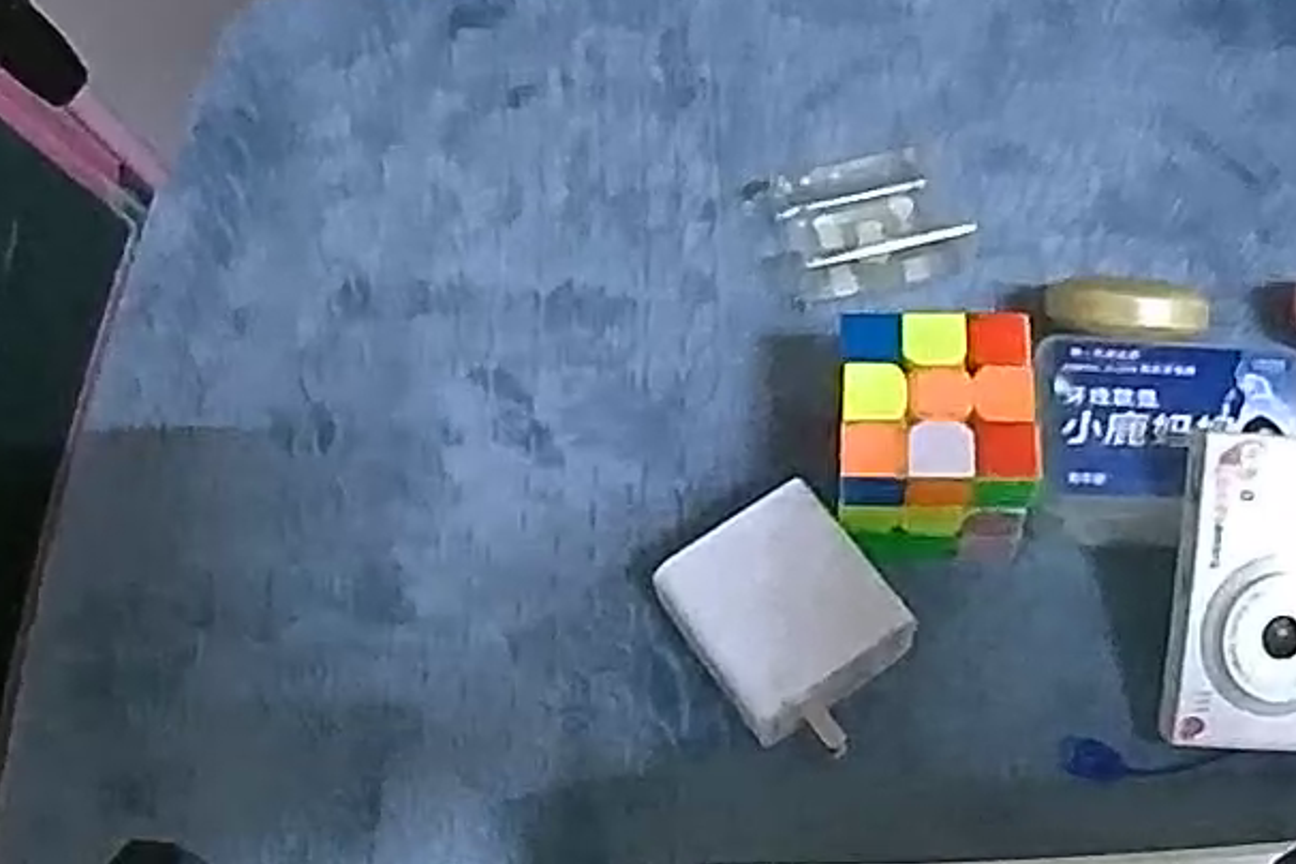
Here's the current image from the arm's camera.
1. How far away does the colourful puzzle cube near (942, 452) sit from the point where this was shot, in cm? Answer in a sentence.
Seen from the camera, the colourful puzzle cube near (942, 452) lies at a depth of 33.7 centimeters.
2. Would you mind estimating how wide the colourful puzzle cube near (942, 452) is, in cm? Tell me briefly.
The colourful puzzle cube near (942, 452) measures 5.2 centimeters across.
